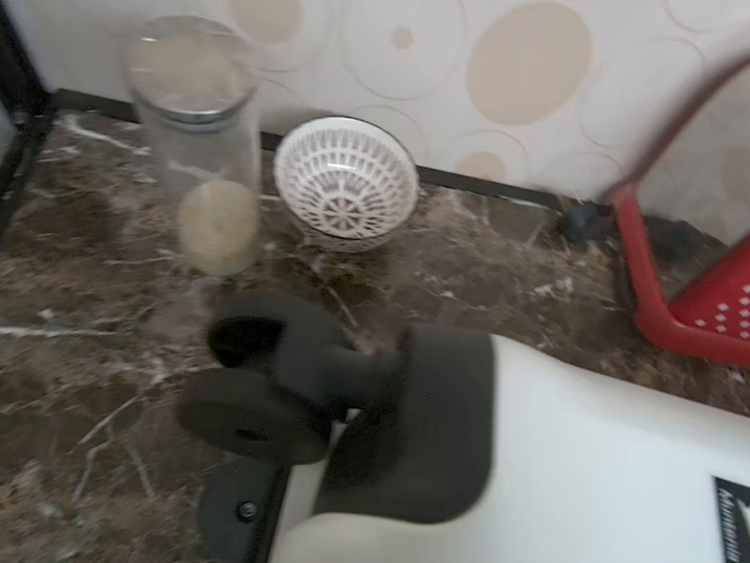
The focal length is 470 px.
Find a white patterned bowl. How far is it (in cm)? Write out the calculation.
Location: (344, 172)
Edges: (290, 213), (403, 148)
Apparent size = sqrt((403 - 290)^2 + (213 - 148)^2) = 130 px
Physical size ≈ 10.7 cm
Depth = focal length * physical size / apparent size = 470 * 10.7 / 130 = 38.7 cm
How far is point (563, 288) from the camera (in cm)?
44.7
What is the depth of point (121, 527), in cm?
29.7
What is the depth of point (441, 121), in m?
0.45
